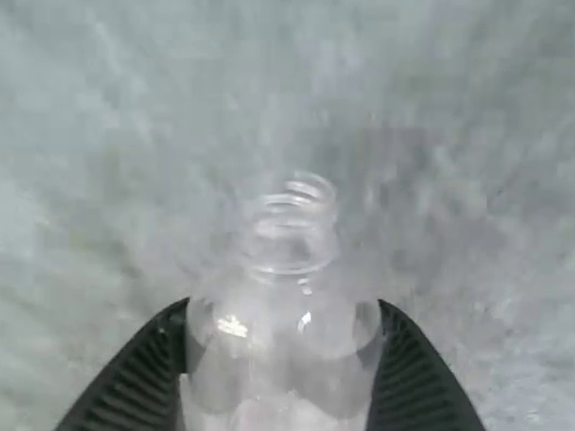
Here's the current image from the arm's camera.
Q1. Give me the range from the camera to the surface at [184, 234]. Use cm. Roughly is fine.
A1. About 17 centimeters

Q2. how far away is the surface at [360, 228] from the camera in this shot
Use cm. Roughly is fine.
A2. About 17 centimeters

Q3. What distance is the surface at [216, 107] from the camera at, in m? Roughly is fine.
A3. About 0.16 meters

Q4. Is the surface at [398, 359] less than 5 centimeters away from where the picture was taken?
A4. No

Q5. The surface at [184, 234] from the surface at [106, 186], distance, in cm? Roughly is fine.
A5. About 3 centimeters

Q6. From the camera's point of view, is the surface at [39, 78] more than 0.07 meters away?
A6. Yes

